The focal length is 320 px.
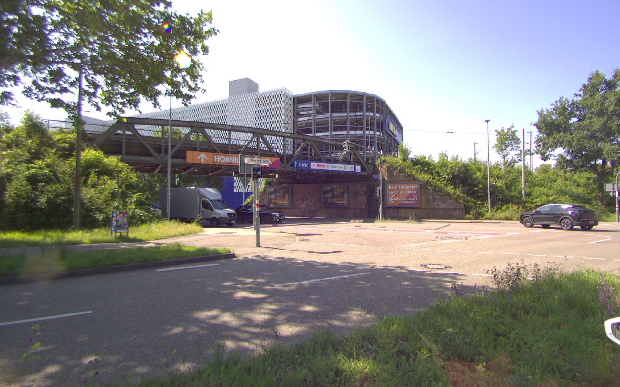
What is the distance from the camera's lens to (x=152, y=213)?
2144 centimetres

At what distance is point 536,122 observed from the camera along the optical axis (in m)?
53.2

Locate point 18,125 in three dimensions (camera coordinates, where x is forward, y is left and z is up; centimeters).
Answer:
(1921, 1773, 410)

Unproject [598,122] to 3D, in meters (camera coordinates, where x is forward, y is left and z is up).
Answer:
(45.49, -40.92, 10.05)

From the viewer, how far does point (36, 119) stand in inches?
842

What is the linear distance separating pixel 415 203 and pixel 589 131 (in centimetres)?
3779

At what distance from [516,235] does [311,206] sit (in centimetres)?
2770

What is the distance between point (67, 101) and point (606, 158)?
64.4 metres

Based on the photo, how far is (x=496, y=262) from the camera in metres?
8.28

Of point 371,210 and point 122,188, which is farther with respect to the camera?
point 371,210

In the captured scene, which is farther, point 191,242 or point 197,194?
point 197,194

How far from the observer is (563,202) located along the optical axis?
36.2m

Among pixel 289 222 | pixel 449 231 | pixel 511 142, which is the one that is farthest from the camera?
pixel 511 142

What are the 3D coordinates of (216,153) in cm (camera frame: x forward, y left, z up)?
(2931, 884, 371)

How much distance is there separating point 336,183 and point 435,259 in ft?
102

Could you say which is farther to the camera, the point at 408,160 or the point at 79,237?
the point at 408,160

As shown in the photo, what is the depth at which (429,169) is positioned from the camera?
38633 mm

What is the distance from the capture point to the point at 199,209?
24.8m

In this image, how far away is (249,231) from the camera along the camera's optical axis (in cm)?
1673

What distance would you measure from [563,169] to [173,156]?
61418mm

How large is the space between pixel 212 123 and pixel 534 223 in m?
27.4

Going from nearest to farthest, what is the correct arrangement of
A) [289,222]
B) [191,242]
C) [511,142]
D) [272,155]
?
[191,242] < [289,222] < [272,155] < [511,142]

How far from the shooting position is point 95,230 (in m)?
15.3
